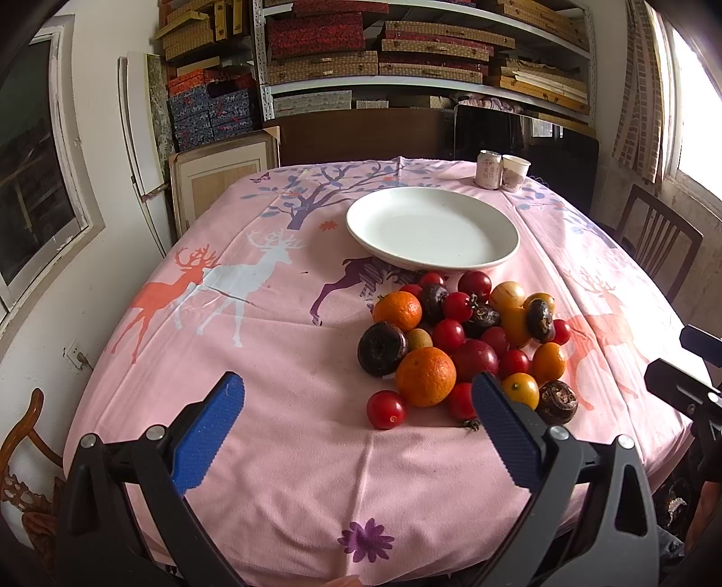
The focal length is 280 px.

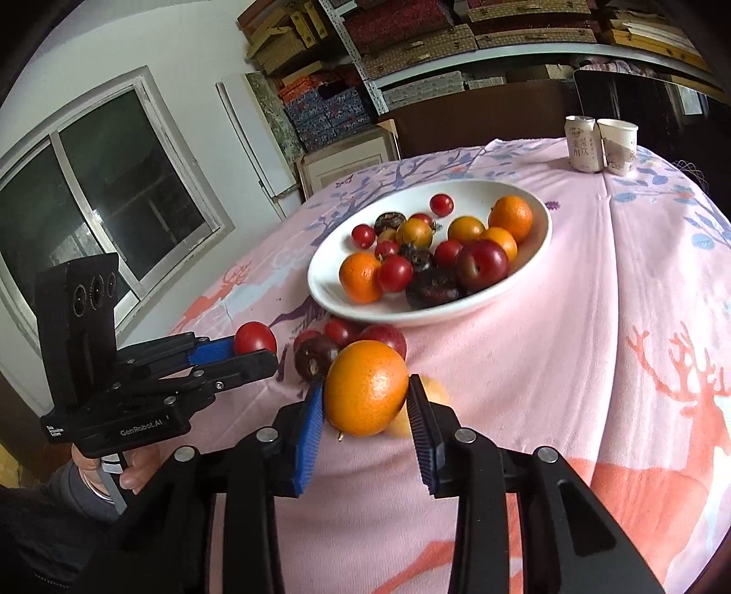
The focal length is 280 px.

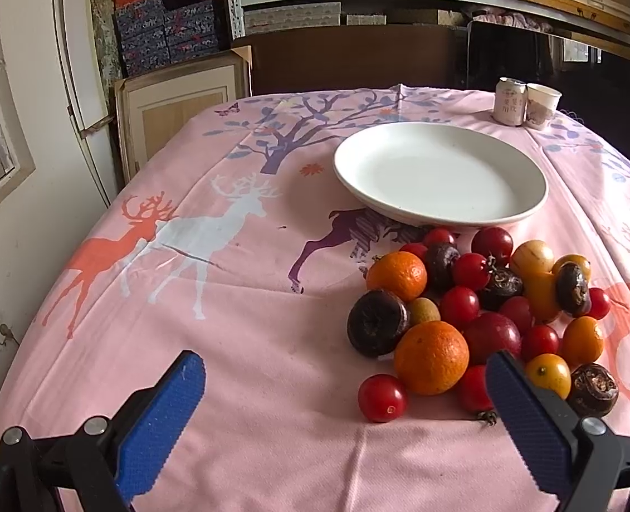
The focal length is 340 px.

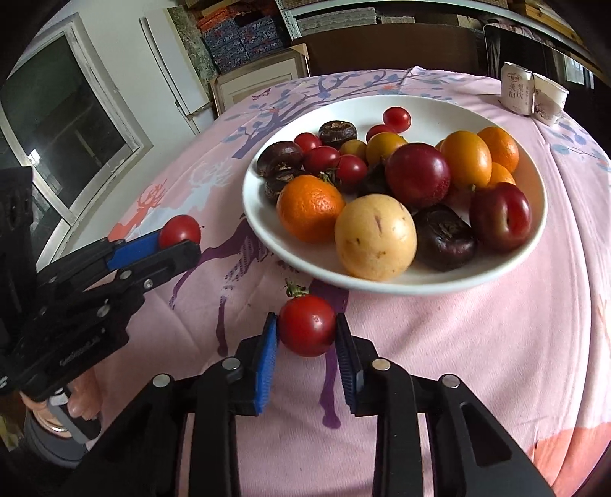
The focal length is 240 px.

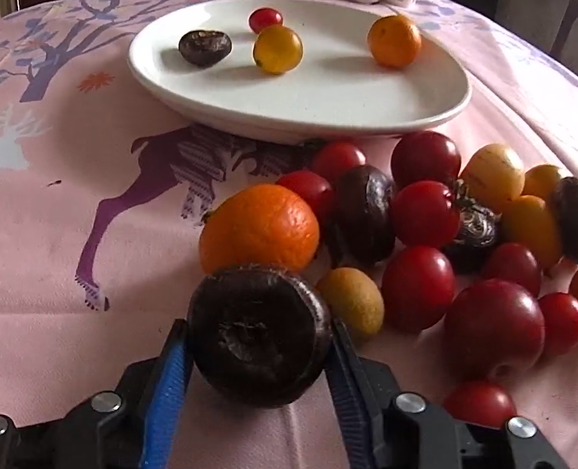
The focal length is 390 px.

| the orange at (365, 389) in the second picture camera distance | 0.102 m. |
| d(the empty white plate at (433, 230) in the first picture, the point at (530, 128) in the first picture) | 1.243 m. |
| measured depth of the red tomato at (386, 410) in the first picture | 0.183 m. |
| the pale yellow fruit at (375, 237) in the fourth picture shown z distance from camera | 0.097 m. |
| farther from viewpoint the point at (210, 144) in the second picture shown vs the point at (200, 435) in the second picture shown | The point at (210, 144) in the second picture shown. |
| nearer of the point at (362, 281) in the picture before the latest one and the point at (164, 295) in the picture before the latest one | The point at (362, 281) in the picture before the latest one. |
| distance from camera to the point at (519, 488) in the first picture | 0.133 m. |
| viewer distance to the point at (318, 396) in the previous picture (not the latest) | 0.113 m. |
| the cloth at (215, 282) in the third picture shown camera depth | 0.298 m. |
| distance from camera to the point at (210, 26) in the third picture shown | 1.196 m. |
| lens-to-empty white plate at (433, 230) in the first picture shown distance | 0.411 m. |
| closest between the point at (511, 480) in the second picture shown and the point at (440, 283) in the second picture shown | The point at (511, 480) in the second picture shown. |
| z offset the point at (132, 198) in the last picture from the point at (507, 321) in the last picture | 0.072 m. |
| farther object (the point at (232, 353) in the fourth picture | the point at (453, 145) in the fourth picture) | The point at (232, 353) in the fourth picture. |
